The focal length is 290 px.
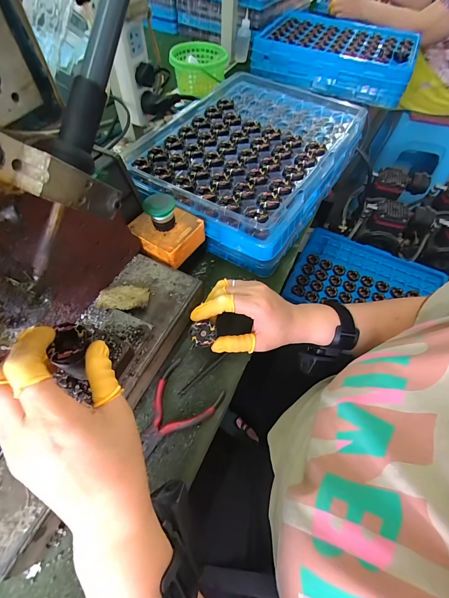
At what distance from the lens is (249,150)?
45.8cm

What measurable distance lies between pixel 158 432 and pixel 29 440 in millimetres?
148

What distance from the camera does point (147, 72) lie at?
47.8 centimetres

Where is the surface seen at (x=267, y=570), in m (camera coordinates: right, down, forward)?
(0.050, 0.316, 0.334)

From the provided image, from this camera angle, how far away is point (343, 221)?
1.017 metres

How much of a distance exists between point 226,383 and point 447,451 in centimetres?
20.1

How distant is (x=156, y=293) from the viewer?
334 millimetres

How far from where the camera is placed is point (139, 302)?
31.5 cm

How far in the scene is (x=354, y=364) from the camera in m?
0.314

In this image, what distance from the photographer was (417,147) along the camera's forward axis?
4.252 feet

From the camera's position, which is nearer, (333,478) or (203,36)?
(333,478)

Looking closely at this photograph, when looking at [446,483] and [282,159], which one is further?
[282,159]

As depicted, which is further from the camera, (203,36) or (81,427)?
(203,36)

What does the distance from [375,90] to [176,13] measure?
2.180 feet

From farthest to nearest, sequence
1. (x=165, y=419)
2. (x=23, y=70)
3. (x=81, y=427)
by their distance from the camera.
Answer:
(x=165, y=419) > (x=81, y=427) > (x=23, y=70)

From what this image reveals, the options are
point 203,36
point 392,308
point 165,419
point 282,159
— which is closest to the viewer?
point 165,419

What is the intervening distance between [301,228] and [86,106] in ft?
1.139

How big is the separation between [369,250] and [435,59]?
87.5cm

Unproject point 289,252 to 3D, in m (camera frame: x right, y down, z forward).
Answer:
(0.099, -0.071, 0.435)

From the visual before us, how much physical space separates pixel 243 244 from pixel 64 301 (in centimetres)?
21.8

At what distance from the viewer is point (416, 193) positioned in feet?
2.930

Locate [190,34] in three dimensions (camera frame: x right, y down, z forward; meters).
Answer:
(-0.106, -0.835, 0.906)

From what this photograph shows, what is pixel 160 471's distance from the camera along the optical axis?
0.933 feet
